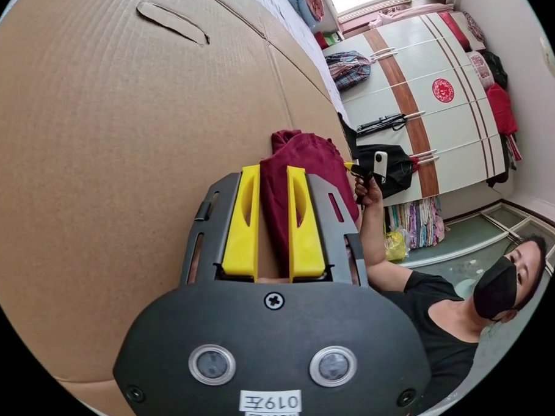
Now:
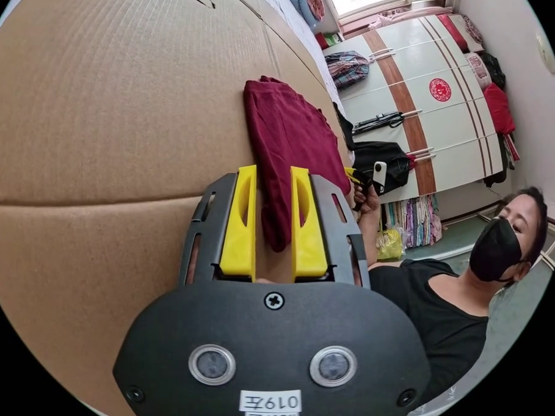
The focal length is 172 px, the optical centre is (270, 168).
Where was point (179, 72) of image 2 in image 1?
[169, 152]
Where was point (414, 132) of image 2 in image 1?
[417, 134]
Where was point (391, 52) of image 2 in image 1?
[392, 51]
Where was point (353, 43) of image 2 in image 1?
[354, 43]
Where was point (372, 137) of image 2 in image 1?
[375, 140]
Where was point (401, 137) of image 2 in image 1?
[404, 140]
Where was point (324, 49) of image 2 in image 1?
[324, 50]
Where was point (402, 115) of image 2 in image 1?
[404, 117]
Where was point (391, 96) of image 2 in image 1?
[394, 98]
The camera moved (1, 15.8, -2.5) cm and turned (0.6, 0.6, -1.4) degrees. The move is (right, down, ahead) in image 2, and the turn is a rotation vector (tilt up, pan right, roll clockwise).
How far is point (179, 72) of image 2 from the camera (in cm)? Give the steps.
In image 1: (169, 152)
Lens distortion: too large to triangulate
Depth by eye: about 27.7 cm
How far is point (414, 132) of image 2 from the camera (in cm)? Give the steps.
In image 1: (417, 134)
Lens distortion: too large to triangulate
Depth by eye: about 296.4 cm
